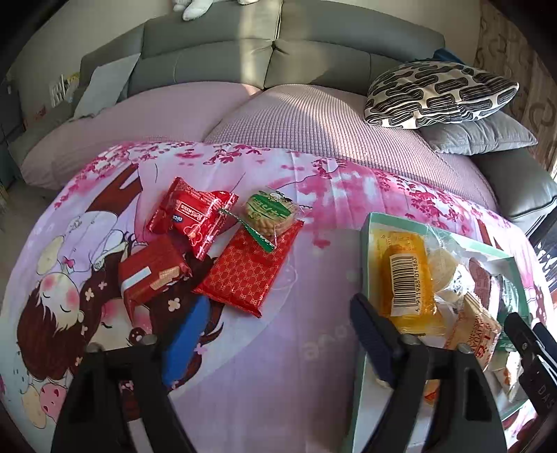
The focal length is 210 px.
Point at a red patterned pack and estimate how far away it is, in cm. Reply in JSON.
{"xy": [240, 279], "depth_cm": 17.6}
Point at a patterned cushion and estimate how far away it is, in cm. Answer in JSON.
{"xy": [414, 95], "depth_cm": 32.0}
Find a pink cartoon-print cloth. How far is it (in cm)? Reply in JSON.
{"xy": [269, 383], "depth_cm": 13.5}
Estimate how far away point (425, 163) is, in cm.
34.1
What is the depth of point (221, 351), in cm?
14.8
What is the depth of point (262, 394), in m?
0.13
